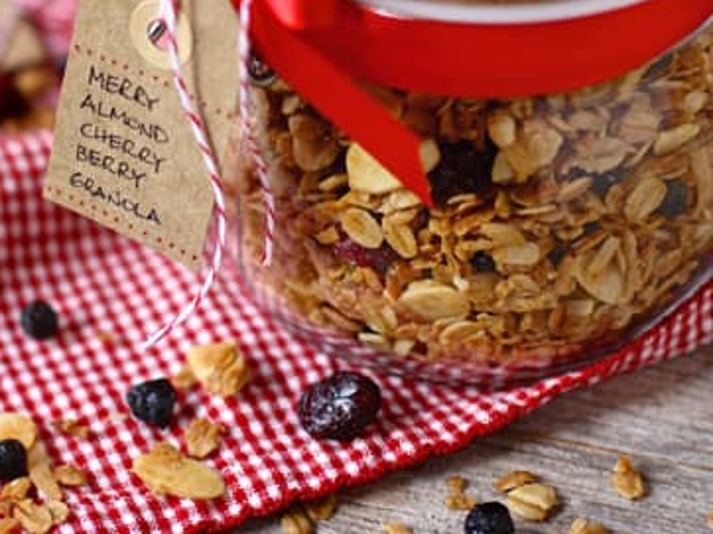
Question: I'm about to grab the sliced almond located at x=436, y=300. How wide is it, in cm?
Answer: 0.8 cm.

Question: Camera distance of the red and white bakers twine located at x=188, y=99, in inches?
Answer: 19.1 in.

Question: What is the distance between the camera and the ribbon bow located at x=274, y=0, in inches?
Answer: 18.4 in.

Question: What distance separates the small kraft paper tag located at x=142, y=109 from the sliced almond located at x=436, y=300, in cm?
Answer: 7.7 cm.

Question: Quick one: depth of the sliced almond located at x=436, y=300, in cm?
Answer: 50.0 cm.

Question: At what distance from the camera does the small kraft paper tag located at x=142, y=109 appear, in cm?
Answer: 49.6 cm.

